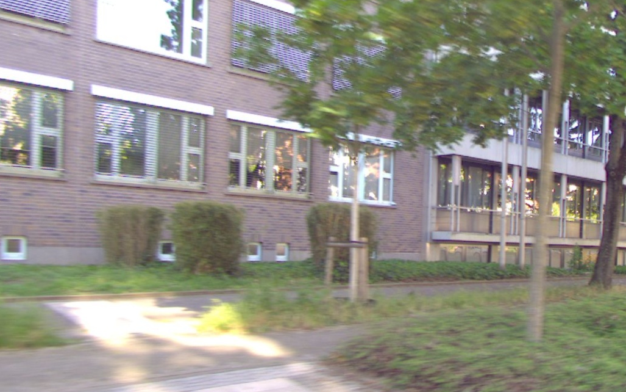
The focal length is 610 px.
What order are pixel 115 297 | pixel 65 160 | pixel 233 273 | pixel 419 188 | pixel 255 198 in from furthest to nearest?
1. pixel 419 188
2. pixel 255 198
3. pixel 65 160
4. pixel 233 273
5. pixel 115 297

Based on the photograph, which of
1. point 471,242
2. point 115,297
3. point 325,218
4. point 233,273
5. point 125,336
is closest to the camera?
point 125,336

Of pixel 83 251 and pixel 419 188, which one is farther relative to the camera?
pixel 419 188

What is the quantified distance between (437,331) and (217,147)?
13.7 metres

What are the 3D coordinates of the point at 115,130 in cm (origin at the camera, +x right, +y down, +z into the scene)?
(-519, -164, 1719)

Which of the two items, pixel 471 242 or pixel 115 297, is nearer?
pixel 115 297

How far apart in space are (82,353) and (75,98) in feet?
37.5

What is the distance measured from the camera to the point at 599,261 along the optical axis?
14384mm

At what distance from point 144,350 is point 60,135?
11.2 metres

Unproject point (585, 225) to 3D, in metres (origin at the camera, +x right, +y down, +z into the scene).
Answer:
(14.25, 1.44, 30.18)

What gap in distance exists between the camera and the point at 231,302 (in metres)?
9.22

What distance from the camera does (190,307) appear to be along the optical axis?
9.94 m

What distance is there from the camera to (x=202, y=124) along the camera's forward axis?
729 inches

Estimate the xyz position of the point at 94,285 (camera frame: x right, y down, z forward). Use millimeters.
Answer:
(-3807, 1538, 11193)

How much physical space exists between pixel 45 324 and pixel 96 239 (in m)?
9.78

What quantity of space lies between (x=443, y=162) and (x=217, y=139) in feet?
32.5

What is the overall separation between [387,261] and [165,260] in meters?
6.46

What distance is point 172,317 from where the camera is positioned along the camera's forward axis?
890 cm

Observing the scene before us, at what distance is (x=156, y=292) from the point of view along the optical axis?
444 inches

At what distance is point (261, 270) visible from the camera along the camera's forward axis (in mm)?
14245

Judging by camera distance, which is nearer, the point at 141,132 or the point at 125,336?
the point at 125,336

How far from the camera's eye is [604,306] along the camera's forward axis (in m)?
8.01

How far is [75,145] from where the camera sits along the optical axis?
54.1ft
